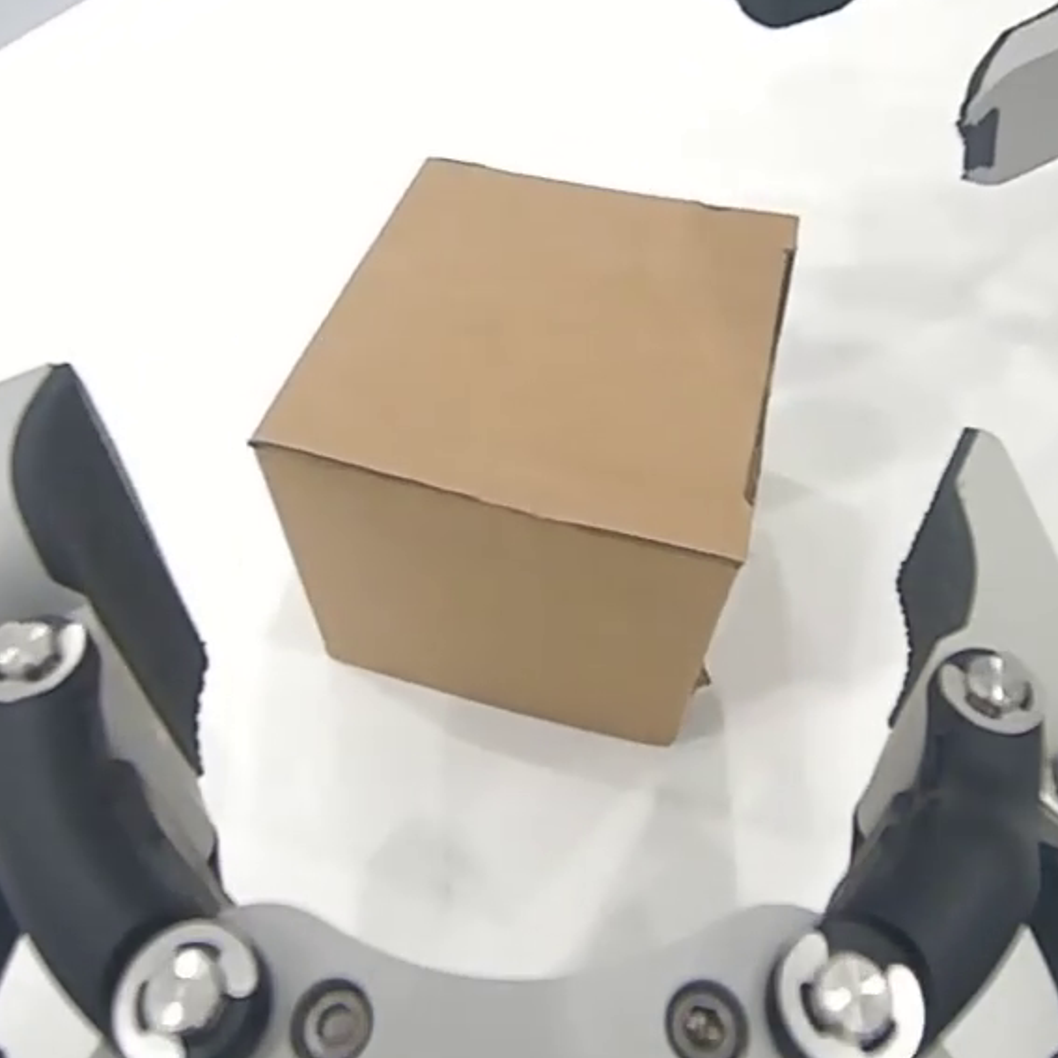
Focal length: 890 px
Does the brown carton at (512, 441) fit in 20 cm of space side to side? yes
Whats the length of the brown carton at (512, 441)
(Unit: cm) 11.0 cm
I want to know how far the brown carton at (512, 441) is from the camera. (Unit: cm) 14.3 cm
